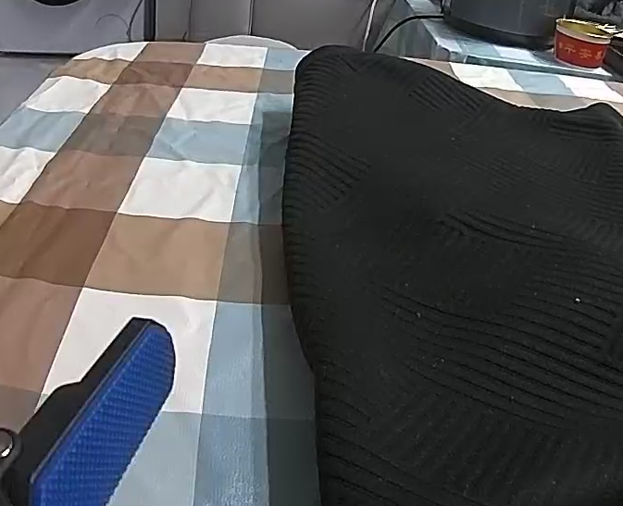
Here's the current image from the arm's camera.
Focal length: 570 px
Q1. What is the distance between the camera and the surface at (453, 459)? Answer in a sentence.
A1. The range from the camera to the surface at (453, 459) is 195 millimeters.

Q2. I'd like the distance from the camera to the surface at (245, 135). Answer in a sentence.
A2. The estimated depth of the surface at (245, 135) from the camera is 431 millimeters.

Q3. Tell me how far it is between the surface at (620, 450) and the surface at (412, 430). Answer in a sentence.
A3. From the surface at (620, 450) to the surface at (412, 430) it is 83 millimeters.

Q4. What distance separates the surface at (358, 294) from the surface at (453, 459)? Answer in a sentence.
A4. Taking depth into account, the surface at (358, 294) and the surface at (453, 459) are 94 millimeters apart.

Q5. Could you estimate how far the surface at (412, 430) is from the camera? Answer in a sentence.
A5. The camera sees the surface at (412, 430) at a depth of 205 millimeters.

Q6. What's the depth to the surface at (27, 117)? Answer in a sentence.
A6. Looking through the camera, the surface at (27, 117) is about 426 millimeters away.

